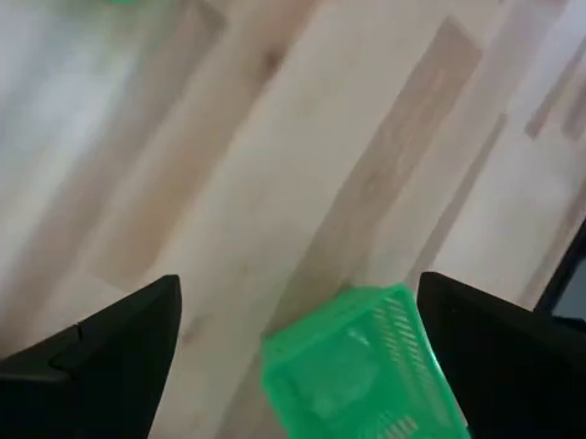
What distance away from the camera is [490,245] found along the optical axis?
1.205 feet

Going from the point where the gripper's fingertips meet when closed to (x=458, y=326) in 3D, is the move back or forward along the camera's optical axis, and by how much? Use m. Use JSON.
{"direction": "back", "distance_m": 0.020}

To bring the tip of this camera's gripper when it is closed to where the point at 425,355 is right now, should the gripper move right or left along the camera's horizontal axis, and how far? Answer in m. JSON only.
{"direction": "right", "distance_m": 0.091}

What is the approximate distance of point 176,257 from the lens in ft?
0.881

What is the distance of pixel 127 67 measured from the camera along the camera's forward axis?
0.803 feet

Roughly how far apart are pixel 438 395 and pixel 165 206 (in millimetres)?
237

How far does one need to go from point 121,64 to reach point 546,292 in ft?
1.387

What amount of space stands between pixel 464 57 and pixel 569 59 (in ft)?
0.387

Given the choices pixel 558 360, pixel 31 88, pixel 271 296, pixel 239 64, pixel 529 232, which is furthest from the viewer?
pixel 529 232

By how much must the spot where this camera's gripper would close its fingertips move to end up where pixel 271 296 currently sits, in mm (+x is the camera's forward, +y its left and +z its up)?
(187, 18, -38)

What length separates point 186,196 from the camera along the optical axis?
0.874 ft

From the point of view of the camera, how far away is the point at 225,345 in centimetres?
28.8

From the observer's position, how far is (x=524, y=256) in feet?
1.260

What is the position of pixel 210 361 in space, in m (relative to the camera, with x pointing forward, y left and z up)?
(0.286, 0.061, -0.105)

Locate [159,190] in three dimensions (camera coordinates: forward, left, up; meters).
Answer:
(0.260, 0.090, 0.019)

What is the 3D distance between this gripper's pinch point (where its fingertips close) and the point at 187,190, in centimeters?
17.8

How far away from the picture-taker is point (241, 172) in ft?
0.914

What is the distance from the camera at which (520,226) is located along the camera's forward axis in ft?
1.240

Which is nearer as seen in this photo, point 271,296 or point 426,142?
point 271,296

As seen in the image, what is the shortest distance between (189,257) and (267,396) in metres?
0.125

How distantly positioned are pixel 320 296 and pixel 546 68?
288 millimetres

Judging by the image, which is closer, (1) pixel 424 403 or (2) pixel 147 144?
(2) pixel 147 144

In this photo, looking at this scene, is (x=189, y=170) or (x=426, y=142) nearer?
(x=189, y=170)

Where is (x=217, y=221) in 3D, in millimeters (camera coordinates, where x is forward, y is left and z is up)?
(276, 54, -1)

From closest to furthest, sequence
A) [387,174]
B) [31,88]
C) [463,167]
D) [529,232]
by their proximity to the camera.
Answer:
[31,88], [387,174], [463,167], [529,232]

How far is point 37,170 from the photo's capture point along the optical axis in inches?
9.13
